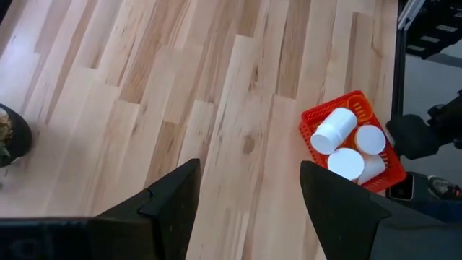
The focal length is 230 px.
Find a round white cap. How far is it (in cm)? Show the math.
Location: (345, 161)
Edges: (330, 154), (363, 171)
Size in the image = sqrt((363 - 330)^2 + (171 - 154)^2) = 37 px
True size ≈ 4.9 cm
Distance from the camera = focal length * true size / size in the image = 230 * 4.9 / 37 = 30.5 cm
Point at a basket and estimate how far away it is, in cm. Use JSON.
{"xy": [354, 101], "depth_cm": 37.0}
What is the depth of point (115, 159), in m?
0.378
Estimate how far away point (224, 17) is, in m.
0.447
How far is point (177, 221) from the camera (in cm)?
7.3
